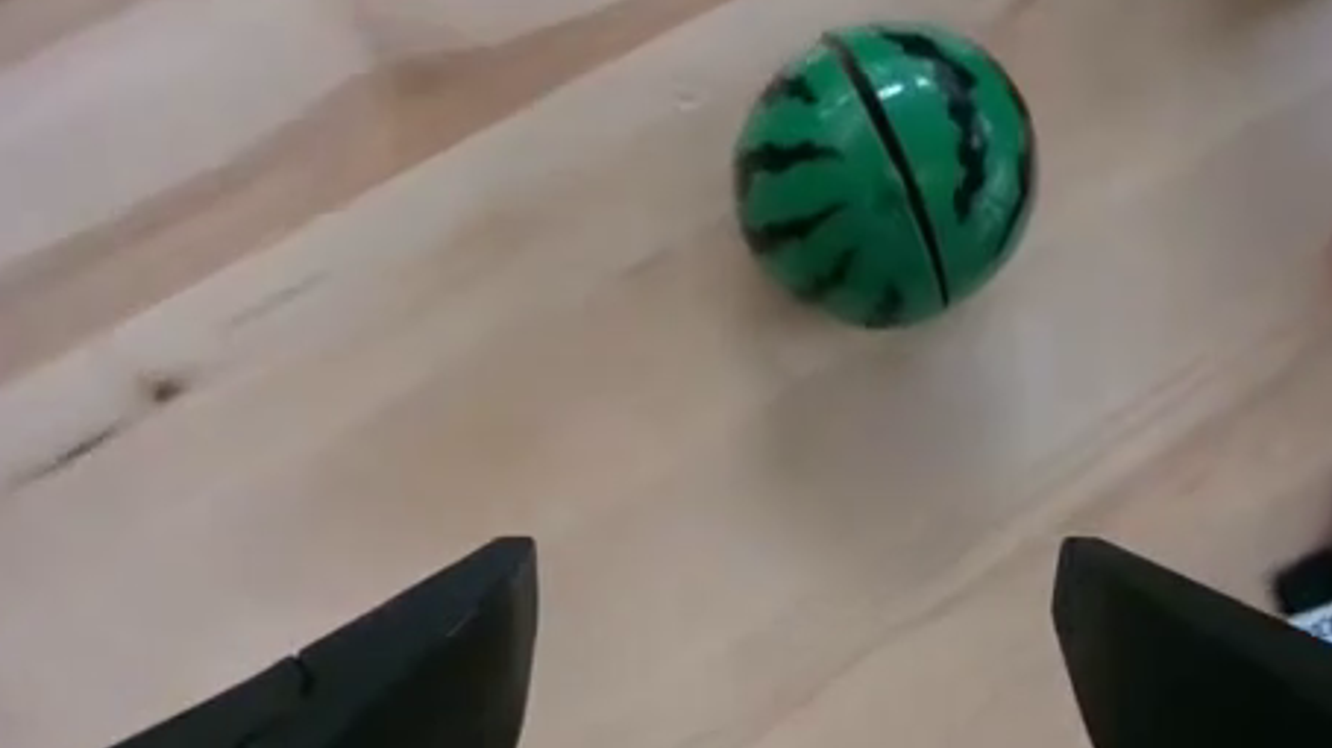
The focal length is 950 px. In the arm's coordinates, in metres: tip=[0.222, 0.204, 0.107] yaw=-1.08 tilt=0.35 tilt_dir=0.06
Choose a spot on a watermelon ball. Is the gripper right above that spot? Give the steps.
Watermelon ball: pixel (884, 145)
Going straight down, the gripper lands at: (700, 483)
Error right in the image ≈ 0.027 m
Error up in the image ≈ 0.067 m
Image right, in the arm's axes = (cos(yaw), sin(yaw)) = (cos(-1.08), sin(-1.08)) = (0.471, -0.882)
Image up, in the arm's axes = (-sin(yaw), cos(yaw)) = (0.882, 0.471)
Move = error right × image right + error up × image up = 0.027 × (0.471, -0.882) + 0.067 × (0.882, 0.471) = (0.072, 0.008) m
Target = tip + move = (0.222, 0.204) + (0.072, 0.008) = (0.294, 0.212) m
Length of the move = √(0.072² + 0.008²) = 0.072 m
Lined up (within 0.02 m)? 0.072 ≥ 0.02, so no
